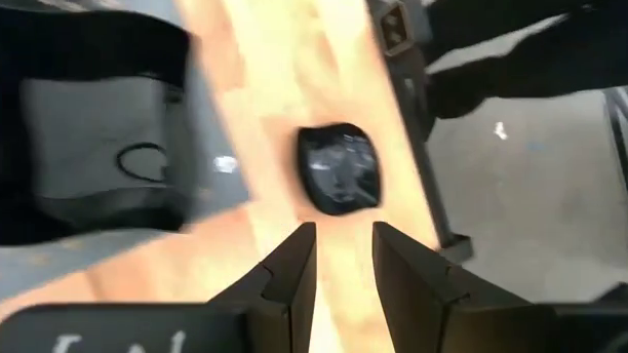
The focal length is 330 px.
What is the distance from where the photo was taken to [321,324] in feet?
1.107

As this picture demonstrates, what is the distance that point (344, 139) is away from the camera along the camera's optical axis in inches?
12.97

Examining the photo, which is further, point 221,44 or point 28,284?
point 221,44

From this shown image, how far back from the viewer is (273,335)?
0.151ft

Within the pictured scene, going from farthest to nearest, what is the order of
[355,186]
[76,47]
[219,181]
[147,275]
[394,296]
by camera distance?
[355,186] > [147,275] > [219,181] > [76,47] > [394,296]

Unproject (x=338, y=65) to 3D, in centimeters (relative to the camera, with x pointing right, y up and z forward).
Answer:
(2.6, 11.8, 35.5)

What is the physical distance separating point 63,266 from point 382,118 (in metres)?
0.308

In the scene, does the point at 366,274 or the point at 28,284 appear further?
the point at 366,274

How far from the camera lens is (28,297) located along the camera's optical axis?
10.26 inches

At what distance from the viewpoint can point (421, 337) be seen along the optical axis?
0.226 ft

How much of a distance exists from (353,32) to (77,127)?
0.299m

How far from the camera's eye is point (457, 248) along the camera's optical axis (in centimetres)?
39.6

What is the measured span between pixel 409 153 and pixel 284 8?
0.671 ft

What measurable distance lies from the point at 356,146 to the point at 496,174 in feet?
3.646

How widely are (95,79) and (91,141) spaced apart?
0.027 metres

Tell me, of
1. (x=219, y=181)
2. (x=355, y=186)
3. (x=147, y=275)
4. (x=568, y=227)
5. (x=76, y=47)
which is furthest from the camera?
(x=568, y=227)

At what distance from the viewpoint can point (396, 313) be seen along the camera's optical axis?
8.3cm

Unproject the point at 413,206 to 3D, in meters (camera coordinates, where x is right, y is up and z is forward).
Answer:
(0.113, -0.035, 0.378)

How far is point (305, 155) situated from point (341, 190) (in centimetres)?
4.9

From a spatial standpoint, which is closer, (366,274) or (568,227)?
(366,274)

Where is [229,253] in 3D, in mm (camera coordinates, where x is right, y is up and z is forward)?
(-79, -73, 311)

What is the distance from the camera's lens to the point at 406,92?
0.363m

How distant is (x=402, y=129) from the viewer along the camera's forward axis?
0.378 metres
